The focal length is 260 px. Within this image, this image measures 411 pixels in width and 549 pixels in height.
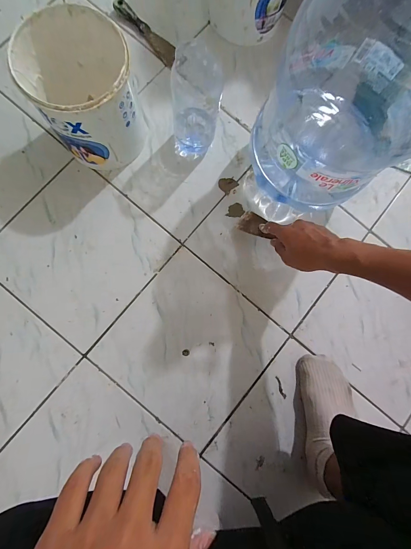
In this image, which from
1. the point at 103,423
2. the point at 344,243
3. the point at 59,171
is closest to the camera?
the point at 344,243

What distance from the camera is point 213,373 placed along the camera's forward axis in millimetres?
540

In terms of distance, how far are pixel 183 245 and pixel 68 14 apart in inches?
16.66

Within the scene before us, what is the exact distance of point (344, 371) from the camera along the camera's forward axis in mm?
562

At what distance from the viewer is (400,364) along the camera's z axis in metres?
0.577

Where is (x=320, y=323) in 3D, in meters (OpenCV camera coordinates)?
(0.247, 0.104, 0.566)

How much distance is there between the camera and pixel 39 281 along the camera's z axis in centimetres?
54.3

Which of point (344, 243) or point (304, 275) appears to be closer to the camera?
point (344, 243)

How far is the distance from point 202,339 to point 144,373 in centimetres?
13.4

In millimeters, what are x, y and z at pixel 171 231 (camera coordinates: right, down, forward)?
(-73, -92, 571)

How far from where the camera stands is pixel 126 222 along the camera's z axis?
0.564 m

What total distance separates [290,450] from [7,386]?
57.4cm

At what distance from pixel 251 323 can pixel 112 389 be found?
0.312 metres

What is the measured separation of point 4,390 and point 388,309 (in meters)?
0.808

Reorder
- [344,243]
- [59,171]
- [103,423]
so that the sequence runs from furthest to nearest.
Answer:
[59,171]
[103,423]
[344,243]

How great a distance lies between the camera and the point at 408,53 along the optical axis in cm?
40.6

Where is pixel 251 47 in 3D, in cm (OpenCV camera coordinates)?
(11.1, -54.5, 63.4)

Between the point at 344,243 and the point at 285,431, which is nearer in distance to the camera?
the point at 344,243

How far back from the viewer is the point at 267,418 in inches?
21.19

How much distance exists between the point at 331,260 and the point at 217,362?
304mm

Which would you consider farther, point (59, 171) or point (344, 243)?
point (59, 171)

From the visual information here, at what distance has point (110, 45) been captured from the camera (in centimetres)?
47.1

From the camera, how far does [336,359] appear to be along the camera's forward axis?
1.853 ft
